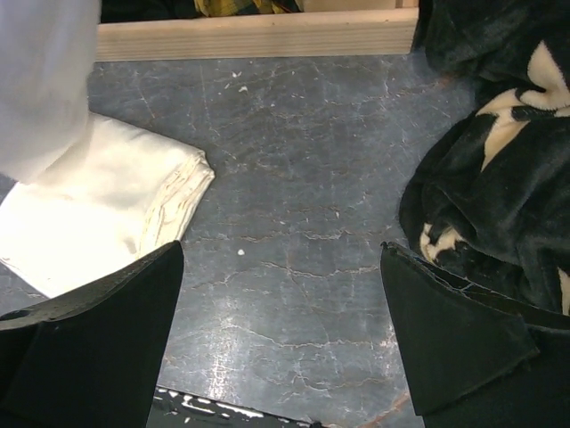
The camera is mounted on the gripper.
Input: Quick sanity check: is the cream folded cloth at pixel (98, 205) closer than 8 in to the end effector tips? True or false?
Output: false
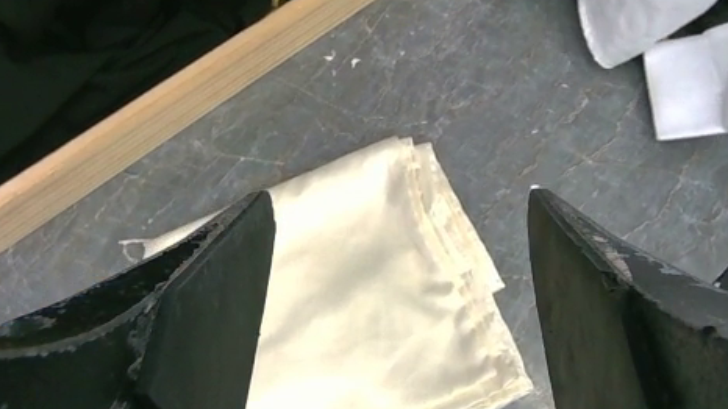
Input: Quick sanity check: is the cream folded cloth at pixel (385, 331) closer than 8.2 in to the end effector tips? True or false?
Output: false
